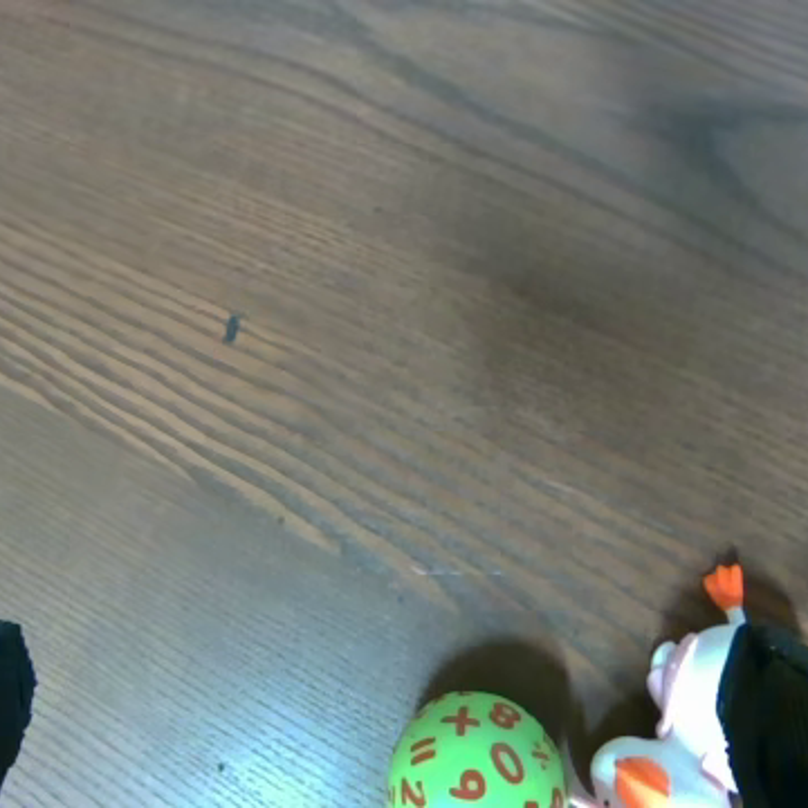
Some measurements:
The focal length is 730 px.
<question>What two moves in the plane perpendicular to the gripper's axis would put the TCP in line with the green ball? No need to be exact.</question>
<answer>39 mm to the right and 148 mm down</answer>
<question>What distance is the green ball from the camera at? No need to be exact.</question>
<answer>251 mm</answer>
